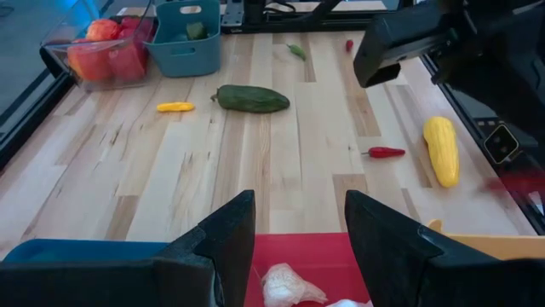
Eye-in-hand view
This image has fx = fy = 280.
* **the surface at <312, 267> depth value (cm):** 29.8
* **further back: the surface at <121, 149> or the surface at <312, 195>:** surface at <121, 149>
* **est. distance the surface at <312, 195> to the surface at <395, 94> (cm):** 27.9
